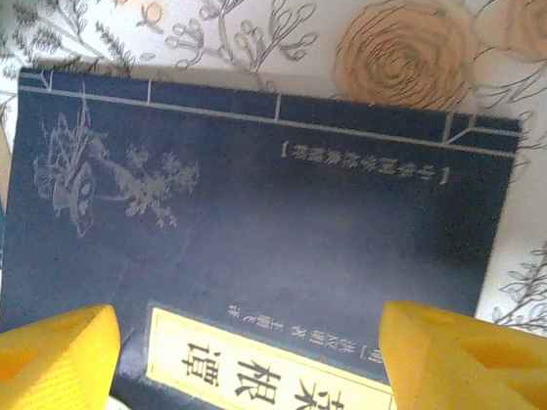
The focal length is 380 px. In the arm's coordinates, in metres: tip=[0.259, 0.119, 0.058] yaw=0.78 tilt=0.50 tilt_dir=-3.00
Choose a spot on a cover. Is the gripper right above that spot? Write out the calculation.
Cover: pixel (261, 235)
Where the gripper would land: (292, 266)
Offset right in the picture ≈ -0.011 m
Offset up in the picture ≈ 0.010 m
Picture right, in the arm's axes = (cos(yaw), sin(yaw)) = (cos(0.78), sin(0.78)) = (0.711, 0.703)
Picture up, in the arm's axes = (-sin(yaw), cos(yaw)) = (-0.703, 0.711)
Move = offset right × picture right + offset up × picture up = -0.011 × (0.711, 0.703) + 0.010 × (-0.703, 0.711) = (-0.015, -0.001) m
New position = tip + move = (0.259, 0.119) + (-0.015, -0.001) = (0.244, 0.118) m
Length of the move = √((-0.015)² + (-0.001)²) = 0.015 m
Lined up (within 0.02 m)? 0.015 < 0.02, so yes
